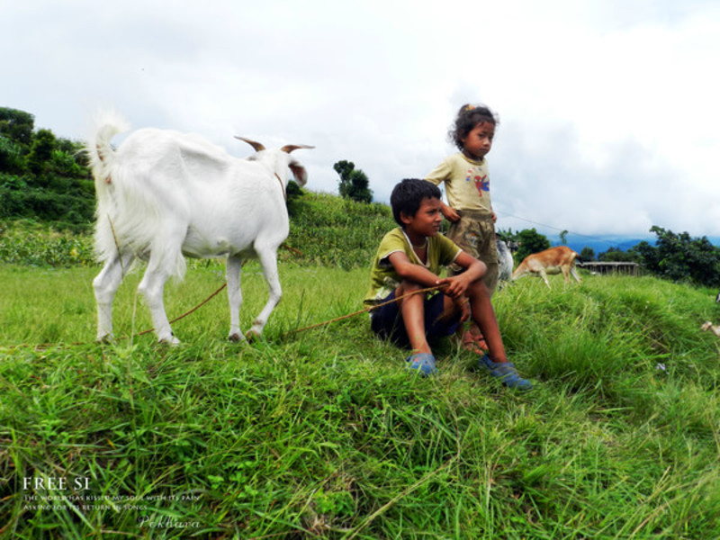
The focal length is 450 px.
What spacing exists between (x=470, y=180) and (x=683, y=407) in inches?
80.2

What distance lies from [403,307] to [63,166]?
65.9ft

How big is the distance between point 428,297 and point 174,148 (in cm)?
191

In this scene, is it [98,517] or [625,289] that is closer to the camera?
[98,517]

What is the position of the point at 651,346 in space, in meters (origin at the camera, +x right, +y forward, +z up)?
(2.76, 4.25, -0.72)

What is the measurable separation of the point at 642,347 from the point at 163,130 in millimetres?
4265

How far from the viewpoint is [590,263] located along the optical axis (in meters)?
12.5

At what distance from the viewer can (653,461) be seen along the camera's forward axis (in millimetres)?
2205

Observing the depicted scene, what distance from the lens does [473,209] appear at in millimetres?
3402

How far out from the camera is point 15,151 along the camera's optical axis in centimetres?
1916

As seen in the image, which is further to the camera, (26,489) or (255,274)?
(255,274)

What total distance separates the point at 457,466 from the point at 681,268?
11566 millimetres

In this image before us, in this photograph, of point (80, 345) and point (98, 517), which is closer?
point (98, 517)

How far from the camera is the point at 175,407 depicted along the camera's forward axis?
68.6 inches

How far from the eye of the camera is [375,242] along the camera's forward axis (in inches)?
538

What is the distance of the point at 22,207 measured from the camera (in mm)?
13984

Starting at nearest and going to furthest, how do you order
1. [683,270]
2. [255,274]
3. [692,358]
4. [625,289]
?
[692,358] < [625,289] < [255,274] < [683,270]

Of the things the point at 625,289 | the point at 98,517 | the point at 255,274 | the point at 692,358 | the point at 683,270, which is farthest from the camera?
the point at 683,270

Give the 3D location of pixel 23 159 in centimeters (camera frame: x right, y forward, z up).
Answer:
(-1352, 1800, 444)

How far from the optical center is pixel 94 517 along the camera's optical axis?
4.61ft

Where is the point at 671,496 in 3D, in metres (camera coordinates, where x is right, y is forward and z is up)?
(1.35, 1.94, -0.98)

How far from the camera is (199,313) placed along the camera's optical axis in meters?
3.32

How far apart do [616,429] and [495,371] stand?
28.9 inches
